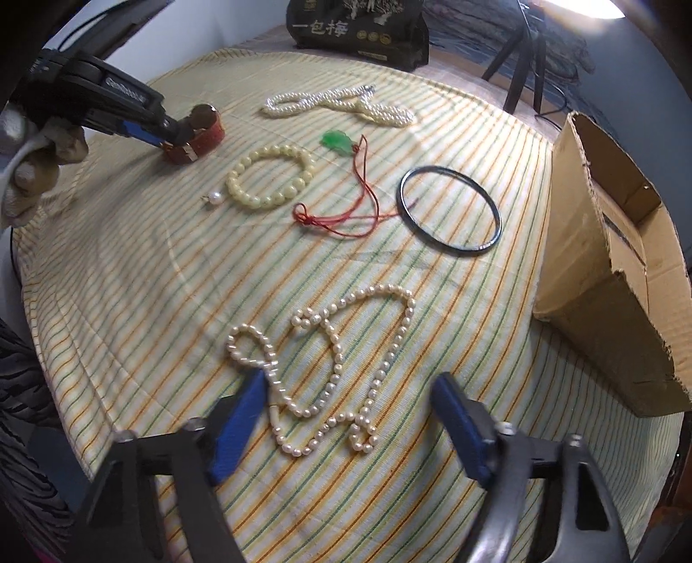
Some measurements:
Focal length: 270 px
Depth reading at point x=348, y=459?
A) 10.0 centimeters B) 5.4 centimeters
A) 10.0 centimeters
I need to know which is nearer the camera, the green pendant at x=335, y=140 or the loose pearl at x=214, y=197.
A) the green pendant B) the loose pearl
B) the loose pearl
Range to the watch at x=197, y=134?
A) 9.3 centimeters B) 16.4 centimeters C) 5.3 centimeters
B) 16.4 centimeters
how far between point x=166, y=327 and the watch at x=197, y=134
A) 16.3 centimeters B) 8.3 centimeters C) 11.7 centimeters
A) 16.3 centimeters
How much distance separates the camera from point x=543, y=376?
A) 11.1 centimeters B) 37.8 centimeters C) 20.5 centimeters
A) 11.1 centimeters
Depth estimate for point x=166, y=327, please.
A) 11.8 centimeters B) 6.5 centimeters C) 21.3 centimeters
A) 11.8 centimeters
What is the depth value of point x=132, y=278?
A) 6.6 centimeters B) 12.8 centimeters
B) 12.8 centimeters
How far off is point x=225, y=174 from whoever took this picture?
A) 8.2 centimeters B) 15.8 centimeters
B) 15.8 centimeters
